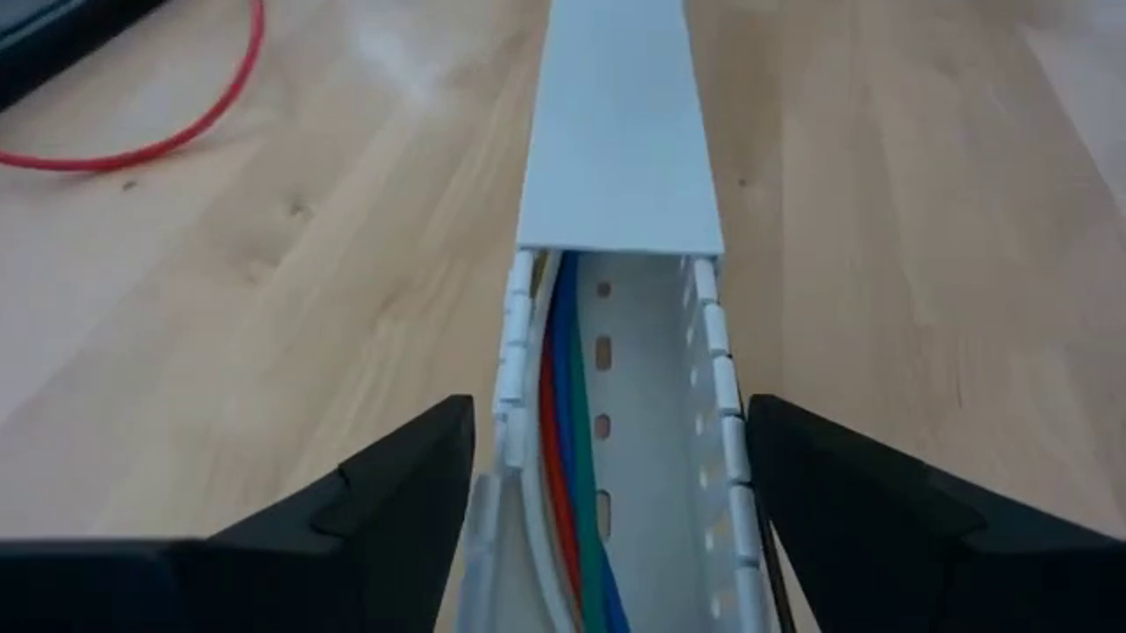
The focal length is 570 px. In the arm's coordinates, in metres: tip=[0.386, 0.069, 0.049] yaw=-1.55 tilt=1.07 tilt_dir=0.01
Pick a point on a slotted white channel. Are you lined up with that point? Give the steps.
Slotted white channel: at (618, 160)
Where the gripper would land if it went straight down: (605, 510)
Error right in the picture ≈ 0.002 m
Error up in the picture ≈ 0.072 m
Picture right, in the arm's axes = (cos(yaw), sin(yaw)) = (cos(-1.55), sin(-1.55)) = (0.021, -1.000)
Picture up, in the arm's axes = (-sin(yaw), cos(yaw)) = (1.000, 0.021)
Move = error right × picture right + error up × picture up = 0.002 × (0.021, -1.000) + 0.072 × (1.000, 0.021) = (0.072, 0.000) m
Goal = tip + move = (0.386, 0.069) + (0.072, 0.000) = (0.458, 0.069) m
Distance to move = √(0.072² + 0.000²) = 0.072 m
Lined up (within 0.02 m)? 0.072 ≥ 0.02, so no
